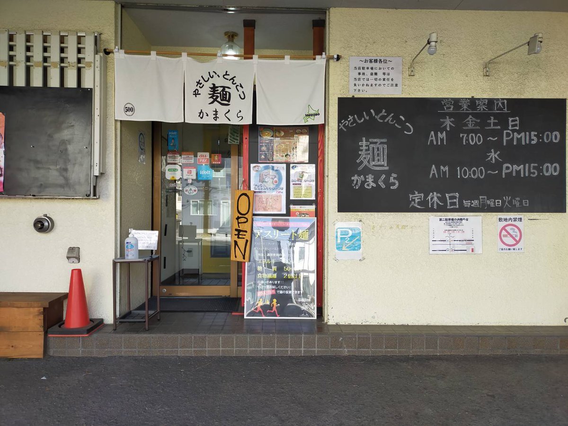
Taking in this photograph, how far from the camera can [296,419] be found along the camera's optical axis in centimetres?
288

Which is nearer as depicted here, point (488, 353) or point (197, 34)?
point (488, 353)

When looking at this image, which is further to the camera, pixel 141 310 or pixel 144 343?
pixel 141 310

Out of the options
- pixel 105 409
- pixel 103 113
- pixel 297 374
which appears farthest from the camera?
pixel 103 113

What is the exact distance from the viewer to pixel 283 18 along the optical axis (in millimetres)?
4746

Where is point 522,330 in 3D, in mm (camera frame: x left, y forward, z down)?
(-2910, 4281, 1430)

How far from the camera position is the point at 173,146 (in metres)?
5.88

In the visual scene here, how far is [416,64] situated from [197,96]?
2.78 meters

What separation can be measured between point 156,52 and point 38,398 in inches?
148

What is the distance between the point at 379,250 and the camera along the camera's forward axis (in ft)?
14.5

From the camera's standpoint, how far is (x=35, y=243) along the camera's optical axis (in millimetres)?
4277

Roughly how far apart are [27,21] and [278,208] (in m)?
3.80

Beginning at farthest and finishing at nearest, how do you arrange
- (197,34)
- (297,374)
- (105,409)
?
(197,34), (297,374), (105,409)

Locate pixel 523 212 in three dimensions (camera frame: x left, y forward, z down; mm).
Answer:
(-3039, 4445, -3)

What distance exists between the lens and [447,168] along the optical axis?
443cm

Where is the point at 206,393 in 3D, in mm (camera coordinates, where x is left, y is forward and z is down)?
(719, 3240, 1664)

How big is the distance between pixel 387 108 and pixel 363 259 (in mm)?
1923

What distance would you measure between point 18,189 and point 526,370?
6056 mm

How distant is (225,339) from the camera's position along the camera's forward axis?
13.1 ft

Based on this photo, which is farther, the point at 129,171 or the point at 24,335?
the point at 129,171

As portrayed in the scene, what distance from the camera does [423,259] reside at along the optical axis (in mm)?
4441

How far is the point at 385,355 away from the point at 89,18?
5.37 meters

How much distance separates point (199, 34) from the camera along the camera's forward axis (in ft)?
17.3
